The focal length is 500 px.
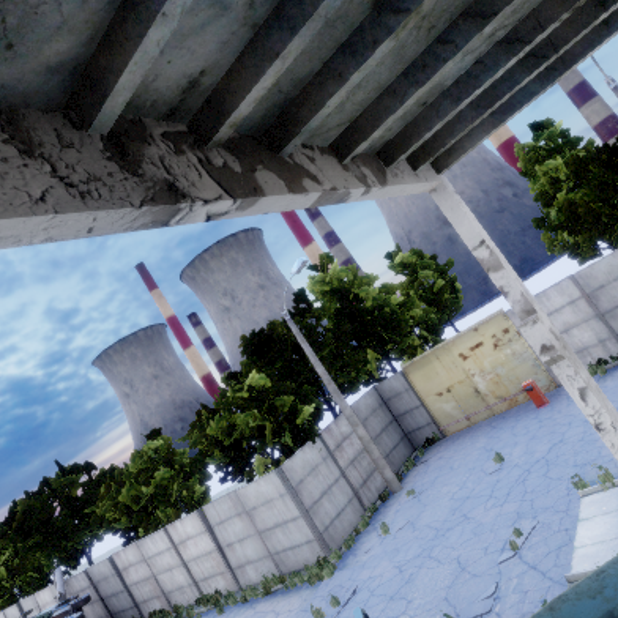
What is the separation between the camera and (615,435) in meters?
8.11

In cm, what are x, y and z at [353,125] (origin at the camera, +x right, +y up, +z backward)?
(52, 217, -586)

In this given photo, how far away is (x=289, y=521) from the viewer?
19327 mm

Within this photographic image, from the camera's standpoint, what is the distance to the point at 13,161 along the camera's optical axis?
2.79m

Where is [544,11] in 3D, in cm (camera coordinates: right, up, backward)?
(268, 340, -569)

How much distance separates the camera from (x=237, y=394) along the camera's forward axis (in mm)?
22606

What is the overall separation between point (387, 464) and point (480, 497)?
5.83m

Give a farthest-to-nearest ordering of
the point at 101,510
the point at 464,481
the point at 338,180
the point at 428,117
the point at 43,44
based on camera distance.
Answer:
1. the point at 101,510
2. the point at 464,481
3. the point at 428,117
4. the point at 338,180
5. the point at 43,44

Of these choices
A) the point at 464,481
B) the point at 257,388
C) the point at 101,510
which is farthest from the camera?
the point at 101,510

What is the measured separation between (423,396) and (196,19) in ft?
76.0

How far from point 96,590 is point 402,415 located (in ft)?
63.8

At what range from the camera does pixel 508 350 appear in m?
22.1

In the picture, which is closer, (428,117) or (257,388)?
(428,117)

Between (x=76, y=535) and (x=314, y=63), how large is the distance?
121 feet

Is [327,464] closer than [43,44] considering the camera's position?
No

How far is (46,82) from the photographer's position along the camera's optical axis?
3.09 metres

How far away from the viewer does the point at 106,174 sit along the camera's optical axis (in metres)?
3.25

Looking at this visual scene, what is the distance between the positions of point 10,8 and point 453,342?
74.0ft

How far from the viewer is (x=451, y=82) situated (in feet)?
20.9

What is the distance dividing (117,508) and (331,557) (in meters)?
15.2

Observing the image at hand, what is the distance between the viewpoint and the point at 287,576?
20.0 meters

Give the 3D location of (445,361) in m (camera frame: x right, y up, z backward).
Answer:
(6.31, -2.40, -23.75)

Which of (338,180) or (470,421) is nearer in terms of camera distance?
(338,180)
